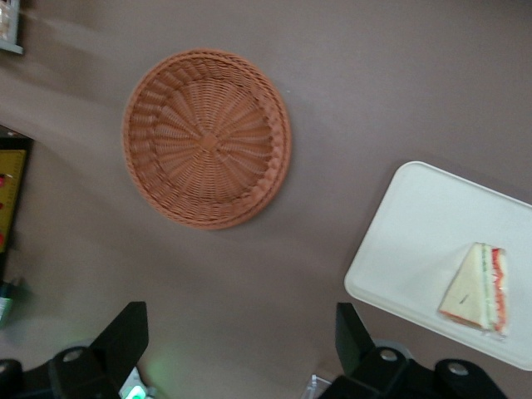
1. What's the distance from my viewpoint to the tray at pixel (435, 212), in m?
I'd estimate 0.544 m.
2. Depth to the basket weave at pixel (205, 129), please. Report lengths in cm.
Maybe 56.7 cm.
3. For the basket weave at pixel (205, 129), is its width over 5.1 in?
Yes.
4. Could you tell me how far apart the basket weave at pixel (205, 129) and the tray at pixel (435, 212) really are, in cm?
I'd say 42.0 cm.
